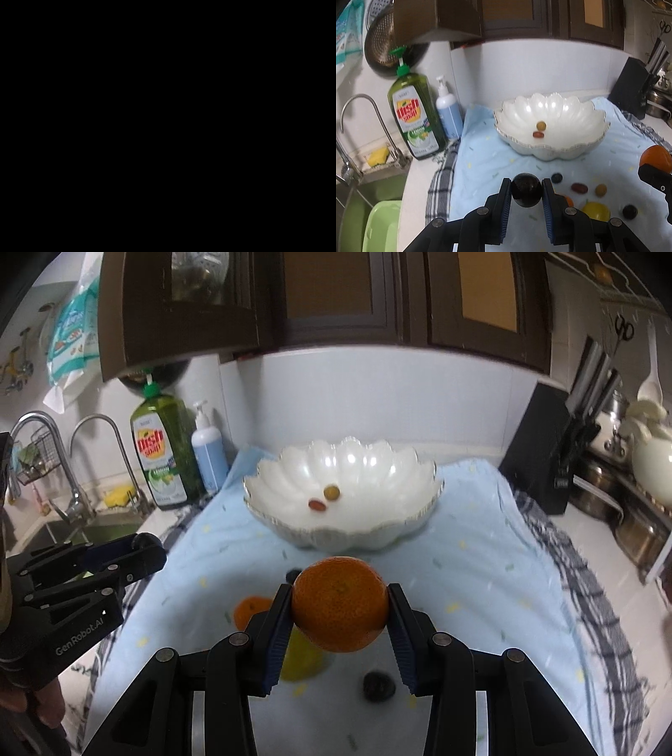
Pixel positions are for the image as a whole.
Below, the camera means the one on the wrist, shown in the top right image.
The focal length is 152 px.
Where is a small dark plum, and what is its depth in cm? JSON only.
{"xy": [526, 190], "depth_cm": 10.9}
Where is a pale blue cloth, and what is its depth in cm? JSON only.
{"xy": [484, 164], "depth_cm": 32.0}
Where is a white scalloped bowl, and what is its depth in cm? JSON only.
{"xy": [592, 122], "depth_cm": 38.0}
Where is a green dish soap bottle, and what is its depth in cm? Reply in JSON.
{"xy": [413, 114], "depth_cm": 27.0}
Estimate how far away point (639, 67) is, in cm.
35.8
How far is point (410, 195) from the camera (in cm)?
25.0
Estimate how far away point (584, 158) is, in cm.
31.9
